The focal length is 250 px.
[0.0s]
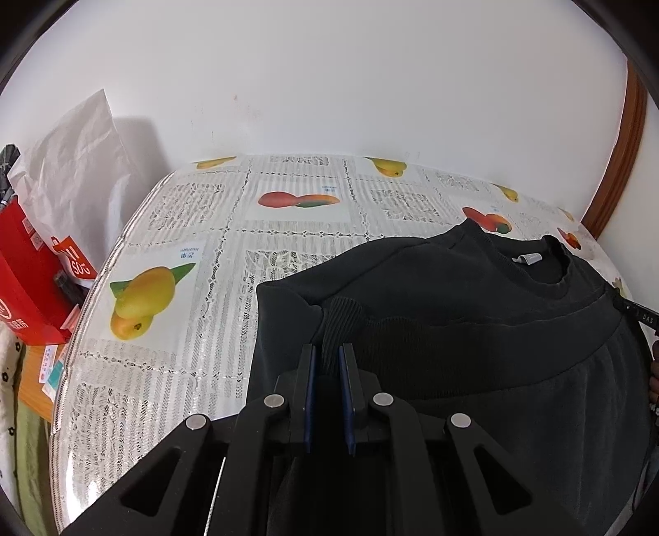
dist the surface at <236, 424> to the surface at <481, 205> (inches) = 14.2
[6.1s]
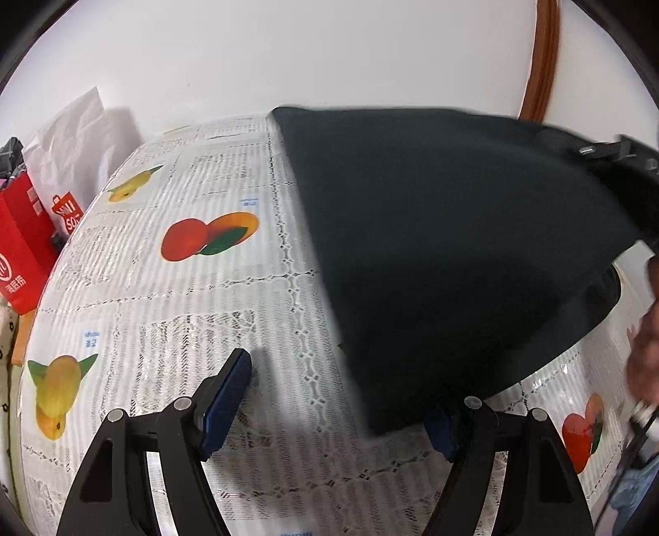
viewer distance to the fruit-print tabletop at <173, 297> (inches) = 5.7
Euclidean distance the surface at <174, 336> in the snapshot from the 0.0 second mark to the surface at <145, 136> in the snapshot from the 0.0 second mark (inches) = 13.4
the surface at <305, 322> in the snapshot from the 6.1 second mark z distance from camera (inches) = 5.5
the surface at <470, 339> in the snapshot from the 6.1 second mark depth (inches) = 5.2
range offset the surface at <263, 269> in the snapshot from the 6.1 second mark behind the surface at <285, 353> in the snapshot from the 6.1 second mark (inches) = 1.4
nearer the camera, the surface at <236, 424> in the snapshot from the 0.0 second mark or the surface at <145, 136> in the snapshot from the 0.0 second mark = surface at <236, 424> in the snapshot from the 0.0 second mark
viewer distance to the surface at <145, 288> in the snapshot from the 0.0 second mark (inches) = 6.3
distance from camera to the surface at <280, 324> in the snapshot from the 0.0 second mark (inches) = 5.3
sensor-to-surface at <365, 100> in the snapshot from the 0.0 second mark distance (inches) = 11.0
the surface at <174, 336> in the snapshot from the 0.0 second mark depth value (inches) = 5.5
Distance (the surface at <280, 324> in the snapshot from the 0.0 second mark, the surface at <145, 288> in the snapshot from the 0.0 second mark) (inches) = 4.7
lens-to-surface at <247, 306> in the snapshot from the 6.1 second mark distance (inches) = 5.7
